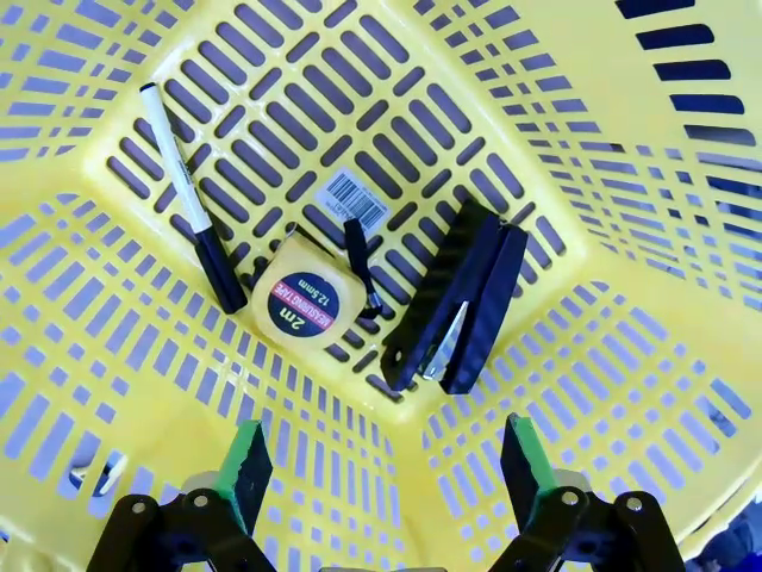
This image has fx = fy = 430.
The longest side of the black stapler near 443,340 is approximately 10.4 cm.
